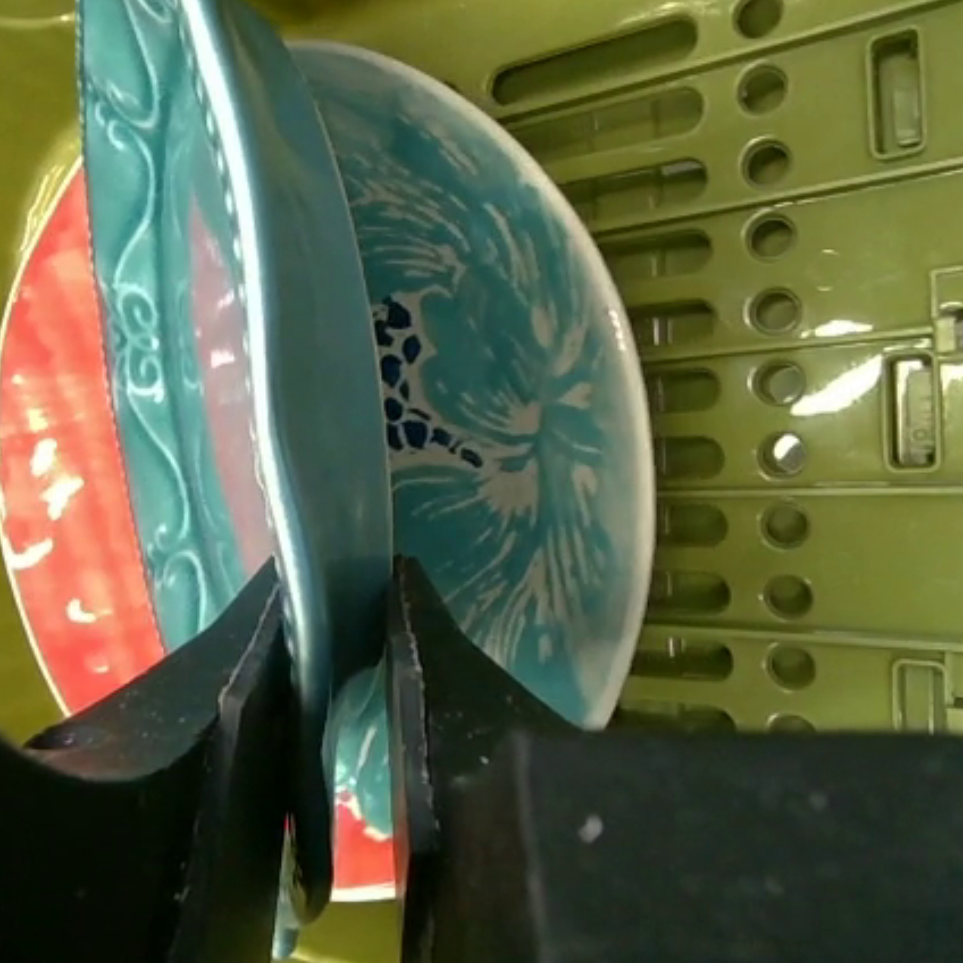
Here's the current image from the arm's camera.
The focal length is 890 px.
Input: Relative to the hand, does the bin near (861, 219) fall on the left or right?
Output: right
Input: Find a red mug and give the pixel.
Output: no red mug in view
